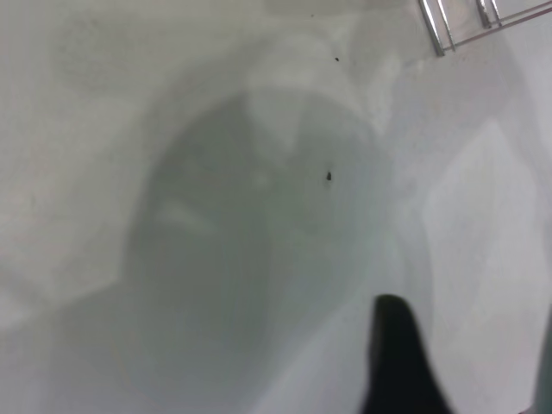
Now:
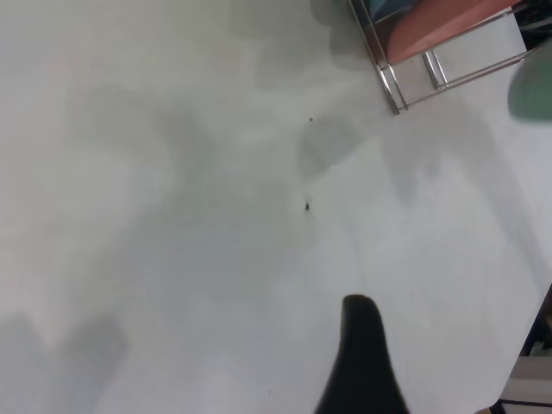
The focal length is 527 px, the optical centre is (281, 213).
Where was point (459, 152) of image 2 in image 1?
[507, 107]
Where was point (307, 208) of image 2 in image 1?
[328, 178]
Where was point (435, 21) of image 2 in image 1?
out of view
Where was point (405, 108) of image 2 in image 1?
[452, 48]
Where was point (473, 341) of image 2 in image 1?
[512, 335]
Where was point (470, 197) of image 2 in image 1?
[516, 164]
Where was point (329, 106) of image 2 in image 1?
[360, 41]
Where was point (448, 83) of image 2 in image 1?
[501, 19]
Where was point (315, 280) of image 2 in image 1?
[334, 271]
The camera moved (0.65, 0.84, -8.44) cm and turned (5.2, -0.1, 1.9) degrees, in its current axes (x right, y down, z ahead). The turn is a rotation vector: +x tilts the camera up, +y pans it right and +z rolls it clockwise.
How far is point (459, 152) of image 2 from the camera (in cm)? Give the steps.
Match in image 1: (507, 107)
Lens distortion: small
Corrected for the turn = (507, 107) rotated by (-5.2, 0.1, -1.9) degrees = (502, 149)
Disparity in x = 502 - 459 = 43 px
Pixels from centre = 502 - 281 = 221 px
Depth = (focal length · move right - pixels from centre · move ahead) / disparity = (527 · 0.65 - 221 · (-8.44)) / 43 = (342.55 - (-1865.24)) / 43 = 2207.79 / 43 = 51.3 cm
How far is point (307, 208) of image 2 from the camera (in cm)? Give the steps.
Match in image 1: (328, 178)
Lens distortion: small
Corrected for the turn = (328, 178) rotated by (-5.2, 0.1, -1.9) degrees = (328, 224)
Disparity in x = 328 - 307 = 21 px
Pixels from centre = 328 - 281 = 47 px
Depth = (focal length · move right - pixels from centre · move ahead) / disparity = (527 · 0.65 - 47 · (-8.44)) / 21 = (342.55 - (-396.68)) / 21 = 739.23 / 21 = 35.2 cm
